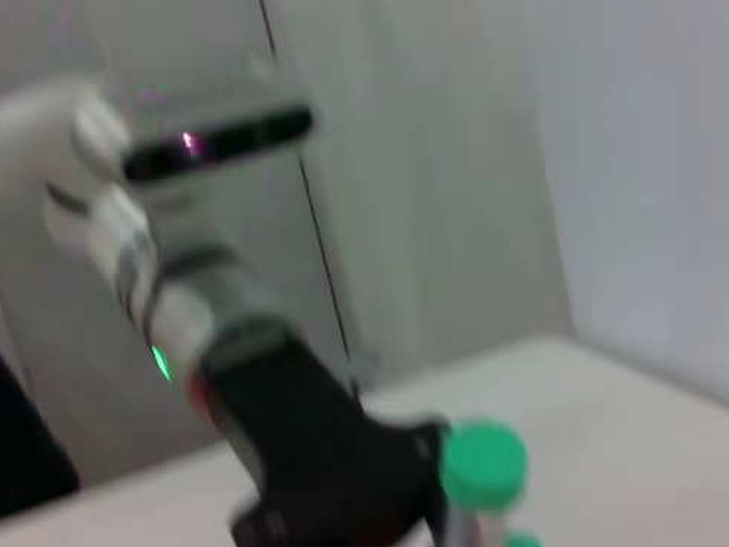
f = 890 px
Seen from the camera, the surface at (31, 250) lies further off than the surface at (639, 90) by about 122.1 centimeters.
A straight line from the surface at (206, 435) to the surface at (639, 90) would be 162.5 centimeters long.
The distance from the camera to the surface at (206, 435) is 214.4 centimeters.
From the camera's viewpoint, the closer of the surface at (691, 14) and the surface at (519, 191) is the surface at (691, 14).
